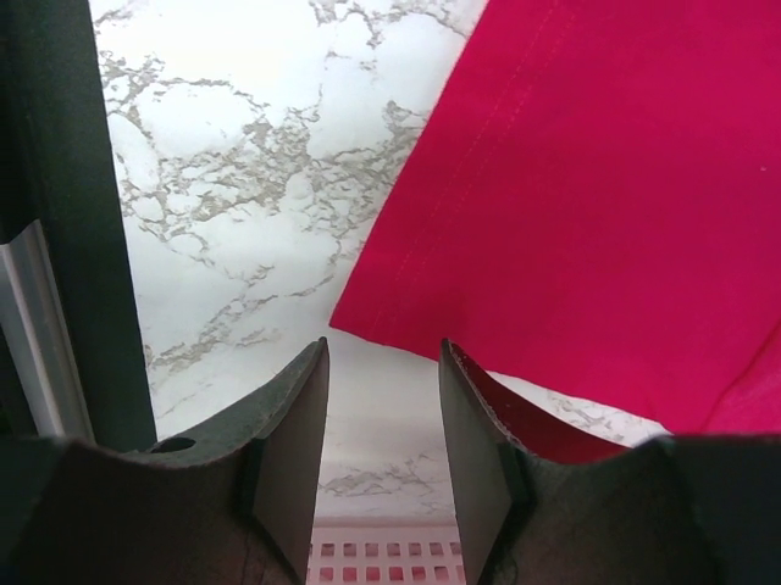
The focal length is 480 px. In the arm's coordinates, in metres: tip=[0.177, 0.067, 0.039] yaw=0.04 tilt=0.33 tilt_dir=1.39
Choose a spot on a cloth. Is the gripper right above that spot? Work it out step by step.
Cloth: pixel (579, 224)
Where the gripper would land: (375, 304)
Offset right in the picture ≈ 0.069 m
Offset up in the picture ≈ 0.030 m
Picture right, in the arm's axes = (cos(yaw), sin(yaw)) = (cos(0.04), sin(0.04)) = (0.999, 0.040)
Picture up, in the arm's axes = (-sin(yaw), cos(yaw)) = (-0.040, 0.999)
Move = offset right * picture right + offset up * picture up = 0.069 * (0.999, 0.040) + 0.030 * (-0.040, 0.999) = (0.068, 0.033) m
New position = tip + move = (0.177, 0.067) + (0.068, 0.033) = (0.245, 0.100) m
Length of the move = sqrt(0.068^2 + 0.033^2) = 0.076 m
Lined up (within 0.02 m)? 0.076 >= 0.02, so no
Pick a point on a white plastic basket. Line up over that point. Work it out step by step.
White plastic basket: pixel (378, 555)
Where the gripper would land: (375, 304)
Offset right in the picture ≈ -0.002 m
Offset up in the picture ≈ -0.130 m
Picture right, in the arm's axes = (cos(yaw), sin(yaw)) = (cos(0.04), sin(0.04)) = (0.999, 0.040)
Picture up, in the arm's axes = (-sin(yaw), cos(yaw)) = (-0.040, 0.999)
Move = offset right * picture right + offset up * picture up = -0.002 * (0.999, 0.040) + (-0.130) * (-0.040, 0.999) = (0.003, -0.130) m
New position = tip + move = (0.177, 0.067) + (0.003, -0.130) = (0.180, -0.063) m
Length of the move = sqrt(0.003^2 + (-0.130)^2) = 0.130 m
Lined up already (within 0.02 m)? 0.130 >= 0.02, so no
